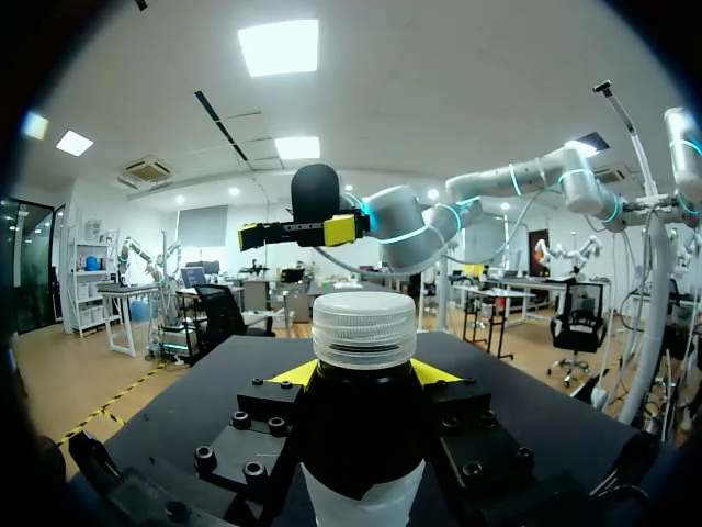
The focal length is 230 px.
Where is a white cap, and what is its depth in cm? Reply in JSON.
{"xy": [364, 329], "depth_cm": 8.0}
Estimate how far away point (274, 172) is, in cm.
315.2
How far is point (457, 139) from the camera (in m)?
2.35
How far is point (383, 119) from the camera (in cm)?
204.7
